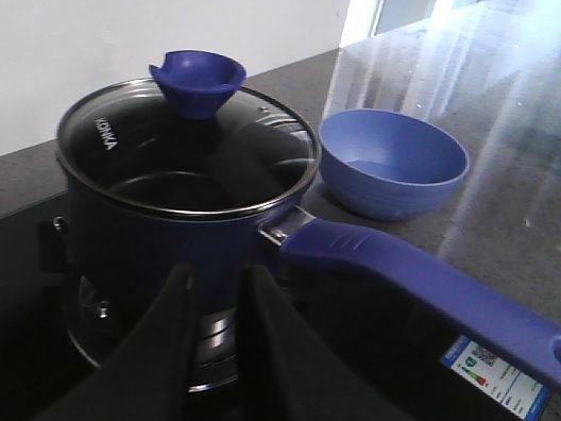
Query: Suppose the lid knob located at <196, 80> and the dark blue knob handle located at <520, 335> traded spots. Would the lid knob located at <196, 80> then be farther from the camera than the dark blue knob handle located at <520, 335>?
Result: no
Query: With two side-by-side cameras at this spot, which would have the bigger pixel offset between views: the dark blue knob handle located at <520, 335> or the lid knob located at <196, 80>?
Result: the dark blue knob handle
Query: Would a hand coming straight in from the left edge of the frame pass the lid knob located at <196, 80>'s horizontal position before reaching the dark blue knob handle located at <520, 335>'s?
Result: yes
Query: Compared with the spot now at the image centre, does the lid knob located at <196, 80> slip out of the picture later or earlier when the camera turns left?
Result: later
